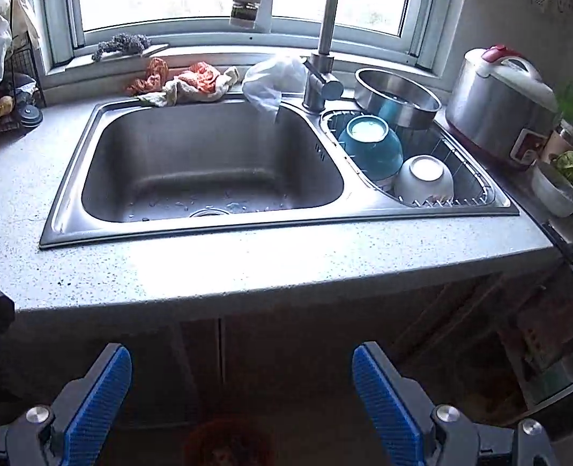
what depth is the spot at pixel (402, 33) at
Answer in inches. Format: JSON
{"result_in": 32.3}
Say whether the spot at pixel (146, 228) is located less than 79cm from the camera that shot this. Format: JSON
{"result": true}
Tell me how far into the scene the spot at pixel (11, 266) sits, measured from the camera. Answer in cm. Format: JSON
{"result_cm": 27.1}
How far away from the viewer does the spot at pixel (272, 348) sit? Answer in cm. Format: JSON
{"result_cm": 47.9}
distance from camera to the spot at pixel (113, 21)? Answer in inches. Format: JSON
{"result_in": 23.2}
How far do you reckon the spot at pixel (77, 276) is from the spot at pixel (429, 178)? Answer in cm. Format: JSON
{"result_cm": 54.4}
